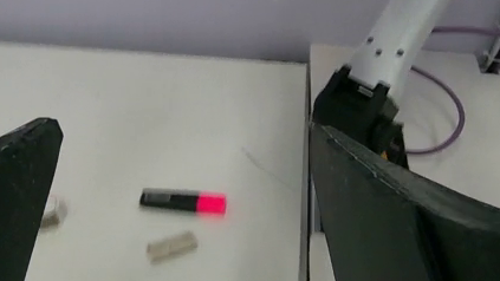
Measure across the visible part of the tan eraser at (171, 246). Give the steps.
Real span ≈ 5.5 cm
Edges: (148, 254), (195, 239)
Span in pixels = √((195 - 148)² + (254 - 239)²) = 49 px
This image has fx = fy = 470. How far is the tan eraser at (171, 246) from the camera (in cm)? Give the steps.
Distance = focal length · real span / span in pixels = 470 · 5.5 / 49 = 52.8 cm
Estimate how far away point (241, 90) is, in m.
0.754
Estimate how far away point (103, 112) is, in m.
0.727
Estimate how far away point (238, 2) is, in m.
0.801
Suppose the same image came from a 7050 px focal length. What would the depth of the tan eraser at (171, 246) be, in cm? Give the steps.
Distance = focal length · real span / span in pixels = 7050 · 5.5 / 49 = 791.3 cm
